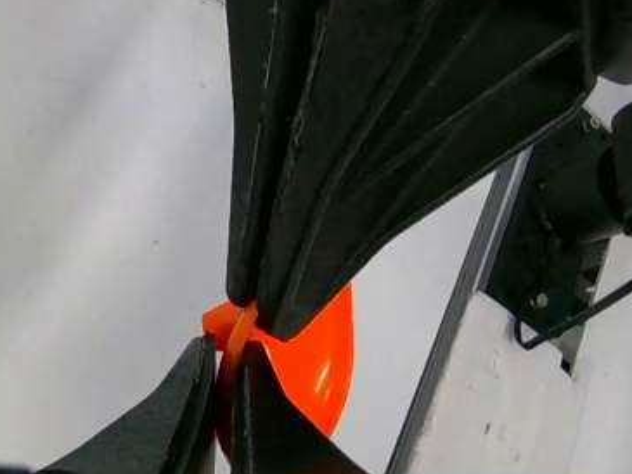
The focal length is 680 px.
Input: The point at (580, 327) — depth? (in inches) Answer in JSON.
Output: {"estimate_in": 21.4}
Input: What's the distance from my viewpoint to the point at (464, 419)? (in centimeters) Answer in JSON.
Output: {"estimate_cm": 45.1}
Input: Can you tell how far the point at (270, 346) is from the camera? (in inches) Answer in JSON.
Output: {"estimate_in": 5.8}
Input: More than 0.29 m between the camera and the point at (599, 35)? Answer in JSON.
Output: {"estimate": false}
